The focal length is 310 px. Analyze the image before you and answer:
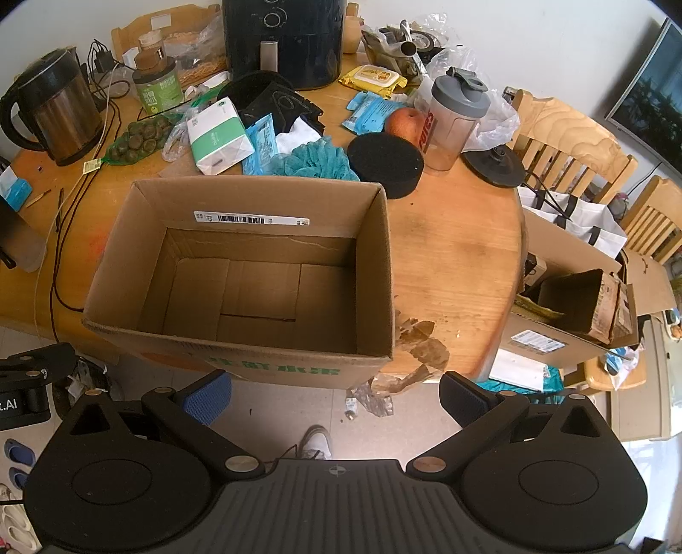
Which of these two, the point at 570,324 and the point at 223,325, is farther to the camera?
the point at 570,324

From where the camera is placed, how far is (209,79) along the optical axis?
604mm

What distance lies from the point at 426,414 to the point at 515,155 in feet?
2.98

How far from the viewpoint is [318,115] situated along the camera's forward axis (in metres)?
0.48

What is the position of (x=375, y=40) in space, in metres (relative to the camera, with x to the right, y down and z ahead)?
(0.084, -0.553, 0.523)

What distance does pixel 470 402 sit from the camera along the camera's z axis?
100mm

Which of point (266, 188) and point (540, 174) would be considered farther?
point (540, 174)

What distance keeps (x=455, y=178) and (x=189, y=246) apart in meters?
0.47

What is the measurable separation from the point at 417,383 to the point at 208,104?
0.65 m

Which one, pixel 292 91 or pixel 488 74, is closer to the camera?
pixel 292 91

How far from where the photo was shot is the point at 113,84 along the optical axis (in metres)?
0.56

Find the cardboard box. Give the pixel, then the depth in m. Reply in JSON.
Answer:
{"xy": [239, 272], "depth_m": 0.418}

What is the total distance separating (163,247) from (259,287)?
138mm

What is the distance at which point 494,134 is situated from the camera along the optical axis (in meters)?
0.47

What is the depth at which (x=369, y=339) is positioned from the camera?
11.02 inches

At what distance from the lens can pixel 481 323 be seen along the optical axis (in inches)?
16.97

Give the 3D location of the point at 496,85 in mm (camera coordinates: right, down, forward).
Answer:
(552, -726, 821)

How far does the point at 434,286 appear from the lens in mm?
447
